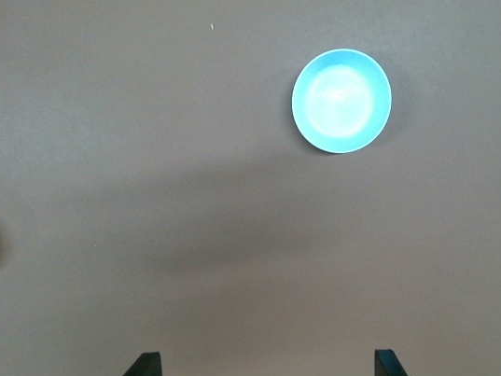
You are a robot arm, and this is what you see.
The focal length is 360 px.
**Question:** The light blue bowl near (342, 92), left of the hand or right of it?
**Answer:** right

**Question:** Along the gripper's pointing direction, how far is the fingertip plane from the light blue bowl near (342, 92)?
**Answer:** about 13 inches

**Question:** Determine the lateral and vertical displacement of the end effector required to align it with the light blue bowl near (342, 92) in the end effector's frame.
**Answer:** right: 3 inches / up: 8 inches

